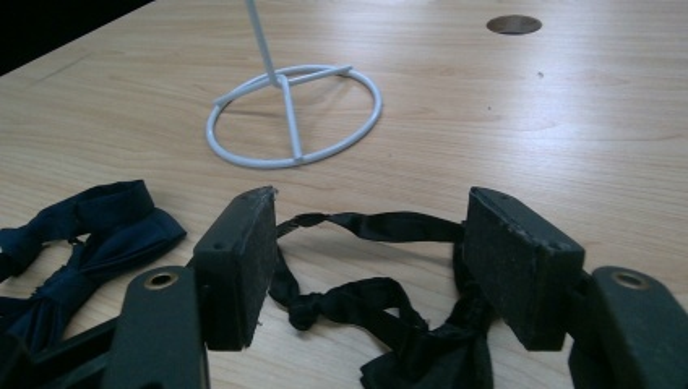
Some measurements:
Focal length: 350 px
Looking through the camera, the spot at (107,28) is about 504 mm away.
When the spot at (552,68) and the spot at (494,146) are compared by distance to the camera, the closer is the spot at (494,146).
Given the spot at (54,57) and the spot at (185,274), the farther one from the lens is the spot at (54,57).
In this image, the depth of the spot at (36,123) is roughly 322 mm.
The picture puts the spot at (524,38) at a depth of 317 mm.
